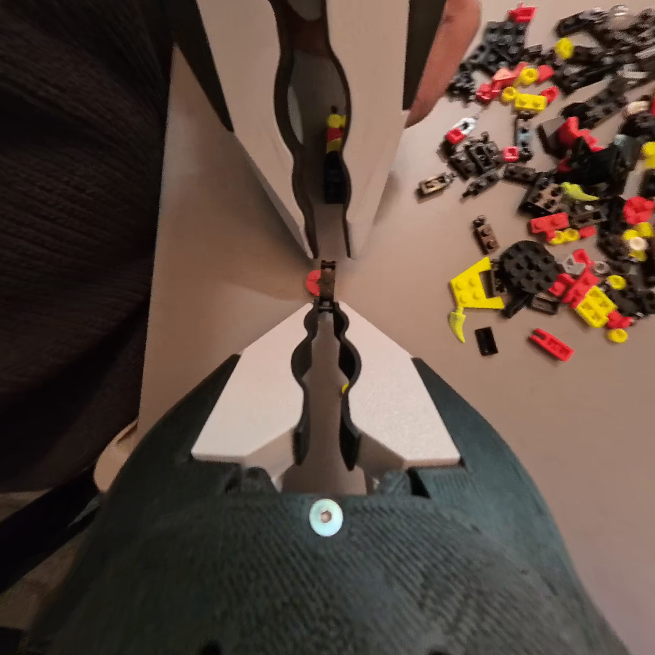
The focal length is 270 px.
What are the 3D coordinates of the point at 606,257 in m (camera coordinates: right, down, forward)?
(0.164, -0.041, 0.162)

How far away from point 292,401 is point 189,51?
12.4 cm

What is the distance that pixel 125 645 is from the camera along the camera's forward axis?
3.7 cm

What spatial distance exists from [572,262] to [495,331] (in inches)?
2.26

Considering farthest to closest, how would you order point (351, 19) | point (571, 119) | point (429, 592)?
point (571, 119) → point (351, 19) → point (429, 592)

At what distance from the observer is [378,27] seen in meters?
0.09

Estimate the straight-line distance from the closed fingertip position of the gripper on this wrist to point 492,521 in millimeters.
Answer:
117

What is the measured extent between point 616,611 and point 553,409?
115 mm

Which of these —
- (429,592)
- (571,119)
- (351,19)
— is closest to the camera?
(429,592)

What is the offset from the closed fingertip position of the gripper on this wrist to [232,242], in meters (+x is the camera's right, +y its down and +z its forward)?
(-0.059, -0.038, 0.016)

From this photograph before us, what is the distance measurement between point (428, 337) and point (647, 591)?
7.28 inches

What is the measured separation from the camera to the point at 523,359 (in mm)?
161

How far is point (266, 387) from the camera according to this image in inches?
3.22

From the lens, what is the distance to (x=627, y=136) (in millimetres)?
158

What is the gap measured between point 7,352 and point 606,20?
0.37 metres

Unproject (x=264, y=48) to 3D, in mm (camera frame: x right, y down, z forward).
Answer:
(-21, -93, 92)

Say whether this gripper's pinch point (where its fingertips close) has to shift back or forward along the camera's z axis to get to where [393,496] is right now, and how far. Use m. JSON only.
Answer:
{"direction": "back", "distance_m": 0.100}

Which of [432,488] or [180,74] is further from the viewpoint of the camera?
[180,74]

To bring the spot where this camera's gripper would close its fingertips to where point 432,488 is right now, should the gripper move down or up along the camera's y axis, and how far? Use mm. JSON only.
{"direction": "down", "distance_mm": 48}

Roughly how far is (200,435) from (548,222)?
0.660 ft

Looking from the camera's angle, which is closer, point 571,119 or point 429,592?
point 429,592

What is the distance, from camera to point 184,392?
0.17m

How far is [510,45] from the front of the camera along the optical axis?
0.16 meters

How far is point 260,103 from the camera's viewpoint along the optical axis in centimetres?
10.2

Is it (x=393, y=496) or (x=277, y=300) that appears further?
(x=277, y=300)

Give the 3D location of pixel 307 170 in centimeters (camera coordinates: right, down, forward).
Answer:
(-1.2, -9.7, 16.9)

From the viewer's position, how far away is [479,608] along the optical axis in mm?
40
